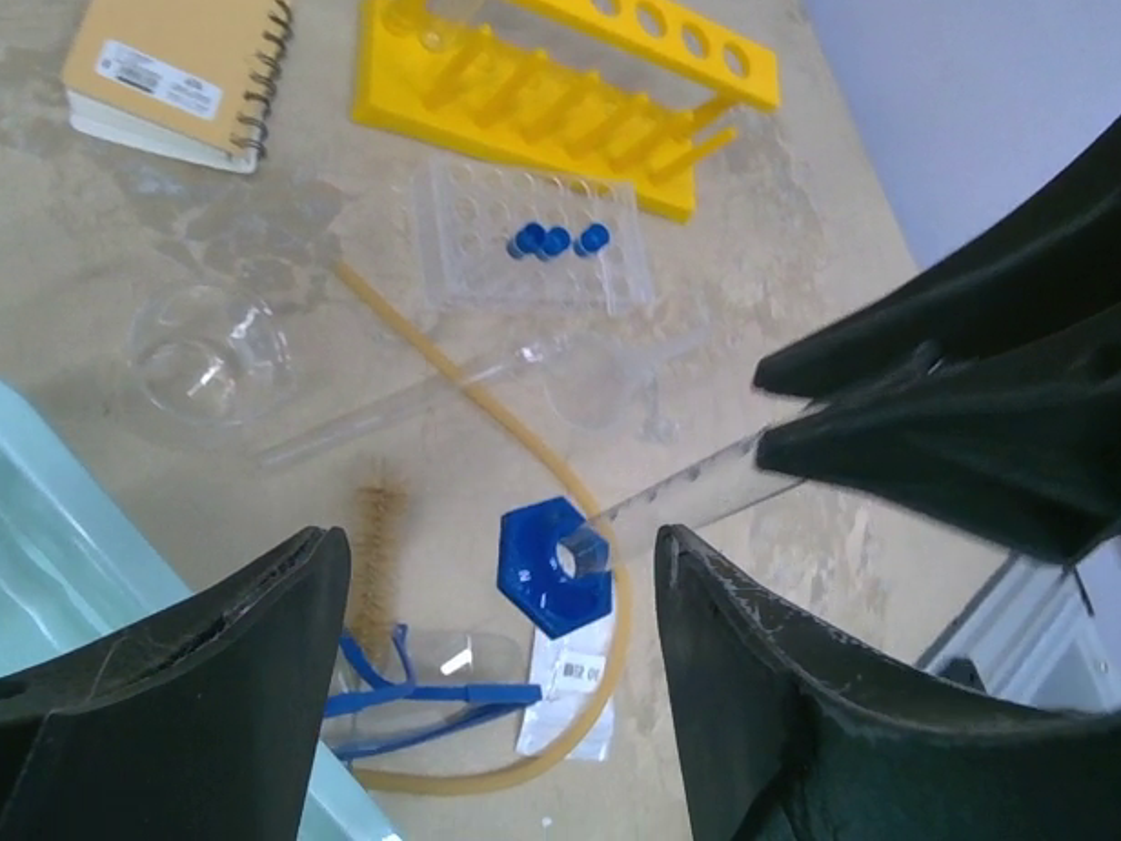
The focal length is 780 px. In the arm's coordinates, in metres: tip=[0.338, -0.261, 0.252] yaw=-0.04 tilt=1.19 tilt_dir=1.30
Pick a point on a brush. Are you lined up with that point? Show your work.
Brush: at (381, 496)
Going straight down, the gripper lands at: (245, 602)
Error right in the image ≈ 0.058 m
Error up in the image ≈ 0.053 m
Image right, in the arm's axes = (cos(yaw), sin(yaw)) = (cos(-0.04), sin(-0.04)) = (0.999, -0.040)
Image up, in the arm's axes = (-sin(yaw), cos(yaw)) = (0.040, 0.999)
Move = error right × image right + error up × image up = 0.058 × (0.999, -0.040) + 0.053 × (0.040, 0.999) = (0.060, 0.051) m
Target = tip + move = (0.338, -0.261) + (0.060, 0.051) = (0.398, -0.210) m
Length of the move = √(0.060² + 0.051²) = 0.079 m
Lined up (within 0.02 m)? 0.079 ≥ 0.02, so no
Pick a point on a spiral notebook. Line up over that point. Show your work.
Spiral notebook: at (171, 71)
Going straight down, the gripper lands at: (245, 602)
Error right in the image ≈ -0.064 m
Error up in the image ≈ 0.235 m
Image right, in the arm's axes = (cos(yaw), sin(yaw)) = (cos(-0.04), sin(-0.04)) = (0.999, -0.040)
Image up, in the arm's axes = (-sin(yaw), cos(yaw)) = (0.040, 0.999)
Move = error right × image right + error up × image up = -0.064 × (0.999, -0.040) + 0.235 × (0.040, 0.999) = (-0.055, 0.237) m
Target = tip + move = (0.338, -0.261) + (-0.055, 0.237) = (0.283, -0.024) m
Length of the move = √((-0.055)² + 0.237²) = 0.243 m
Lined up before moving (within 0.02 m)? 0.243 ≥ 0.02, so no
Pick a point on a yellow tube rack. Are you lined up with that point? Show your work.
Yellow tube rack: at (477, 95)
Going straight down, the gripper lands at: (245, 602)
Error right in the image ≈ 0.093 m
Error up in the image ≈ 0.288 m
Image right, in the arm's axes = (cos(yaw), sin(yaw)) = (cos(-0.04), sin(-0.04)) = (0.999, -0.040)
Image up, in the arm's axes = (-sin(yaw), cos(yaw)) = (0.040, 0.999)
Move = error right × image right + error up × image up = 0.093 × (0.999, -0.040) + 0.288 × (0.040, 0.999) = (0.104, 0.284) m
Target = tip + move = (0.338, -0.261) + (0.104, 0.284) = (0.442, 0.023) m
Length of the move = √(0.104² + 0.284²) = 0.302 m
Lined up (within 0.02 m)? 0.302 ≥ 0.02, so no
